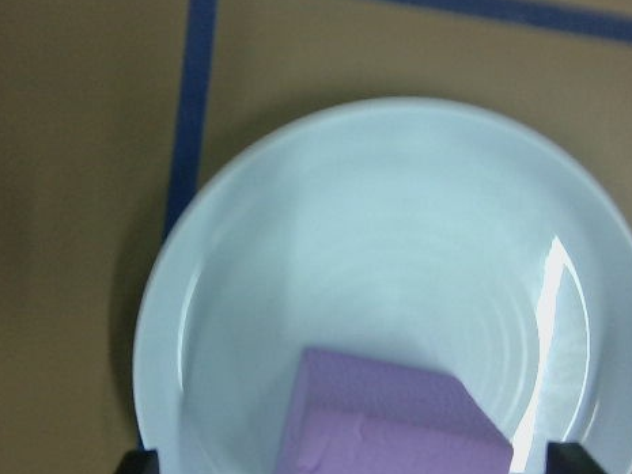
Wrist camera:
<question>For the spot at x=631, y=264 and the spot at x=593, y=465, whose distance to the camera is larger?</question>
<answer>the spot at x=631, y=264</answer>
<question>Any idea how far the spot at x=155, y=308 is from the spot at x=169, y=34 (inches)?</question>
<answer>roughly 4.1 inches</answer>
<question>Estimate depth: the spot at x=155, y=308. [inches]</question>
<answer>roughly 9.3 inches</answer>
